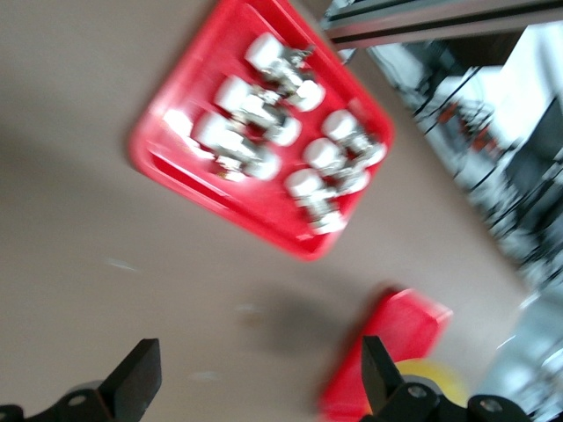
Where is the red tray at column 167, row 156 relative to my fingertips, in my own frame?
Left: 0.133 m, up: 0.112 m, forward: 0.263 m.
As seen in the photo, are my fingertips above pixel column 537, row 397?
Yes.
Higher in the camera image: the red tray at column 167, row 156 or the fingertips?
The red tray at column 167, row 156.
